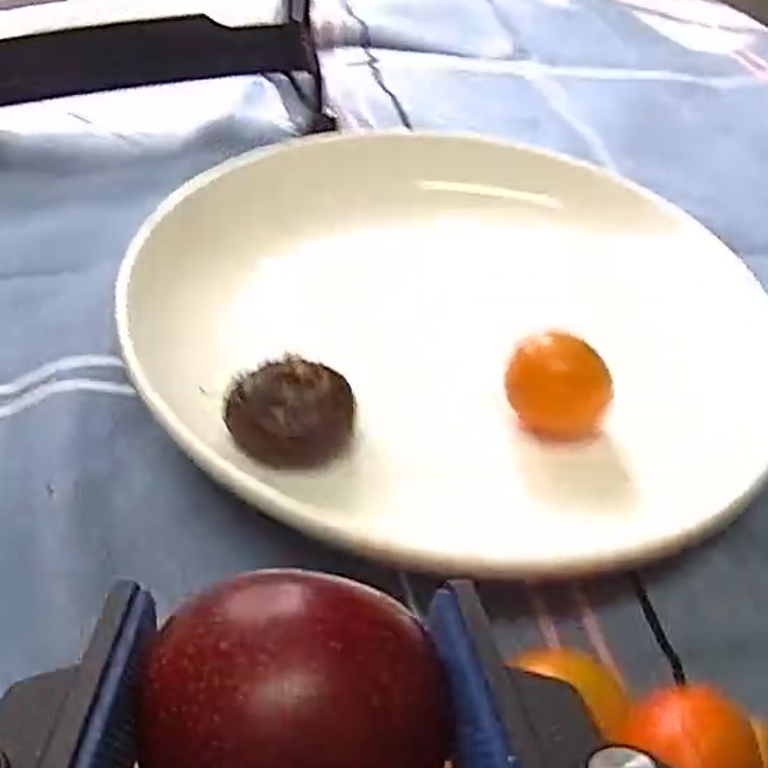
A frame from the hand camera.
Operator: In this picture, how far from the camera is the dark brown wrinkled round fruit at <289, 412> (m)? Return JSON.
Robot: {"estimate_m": 0.269}
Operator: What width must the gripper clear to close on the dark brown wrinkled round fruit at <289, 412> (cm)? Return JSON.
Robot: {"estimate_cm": 4.2}
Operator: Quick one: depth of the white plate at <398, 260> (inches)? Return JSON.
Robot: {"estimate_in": 14.6}
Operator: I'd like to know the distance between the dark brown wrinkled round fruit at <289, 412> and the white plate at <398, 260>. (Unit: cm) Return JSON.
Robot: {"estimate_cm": 12.9}
